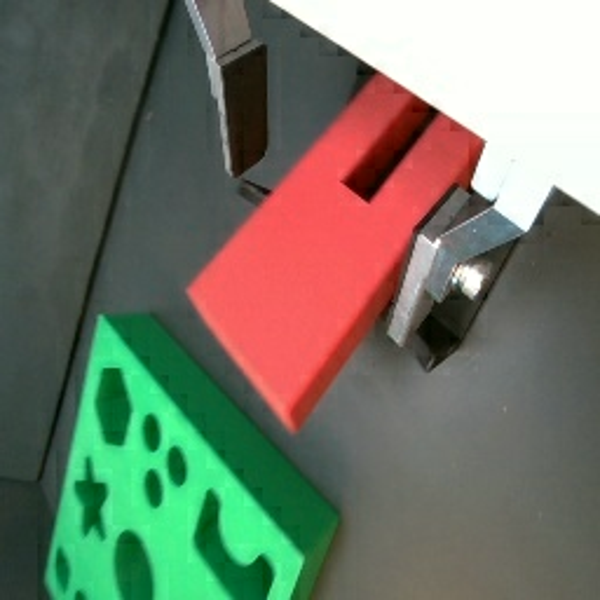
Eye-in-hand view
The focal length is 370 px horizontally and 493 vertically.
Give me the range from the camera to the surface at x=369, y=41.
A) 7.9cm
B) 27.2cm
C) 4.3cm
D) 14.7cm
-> A
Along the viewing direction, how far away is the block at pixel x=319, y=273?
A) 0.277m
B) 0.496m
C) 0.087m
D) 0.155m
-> D
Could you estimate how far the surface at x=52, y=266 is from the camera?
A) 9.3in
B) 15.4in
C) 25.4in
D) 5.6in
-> B
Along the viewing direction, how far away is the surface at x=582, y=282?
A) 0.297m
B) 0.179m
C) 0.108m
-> B
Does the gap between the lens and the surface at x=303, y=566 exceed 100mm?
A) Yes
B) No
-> A
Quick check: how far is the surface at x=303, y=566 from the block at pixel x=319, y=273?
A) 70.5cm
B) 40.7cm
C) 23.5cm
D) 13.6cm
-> D
